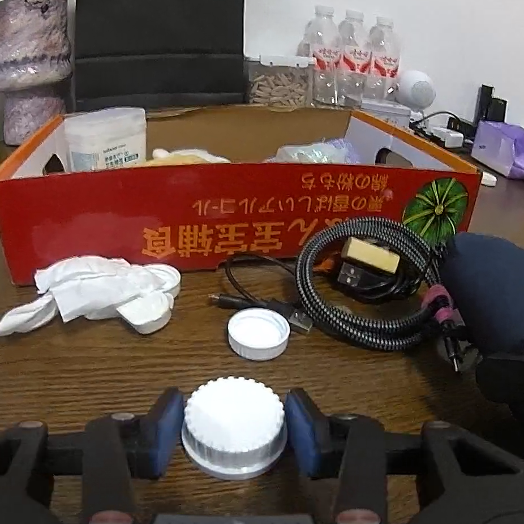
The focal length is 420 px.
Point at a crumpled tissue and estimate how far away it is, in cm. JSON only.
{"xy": [81, 292], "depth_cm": 20.3}
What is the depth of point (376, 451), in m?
0.085
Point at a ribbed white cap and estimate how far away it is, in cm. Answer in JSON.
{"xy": [234, 433], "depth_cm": 14.1}
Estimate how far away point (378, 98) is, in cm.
68.3
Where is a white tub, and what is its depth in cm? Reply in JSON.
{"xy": [107, 139], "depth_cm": 29.4}
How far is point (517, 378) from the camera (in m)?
0.130
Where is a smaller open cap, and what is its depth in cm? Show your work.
Location: (258, 333)
Endpoints: (227, 334), (289, 334)
Size in the image = 289 - 227 = 62 px
Physical size ≈ 3.0 cm
Depth = focal length · physical size / size in the image = 420 · 3.0 / 62 = 20.3 cm
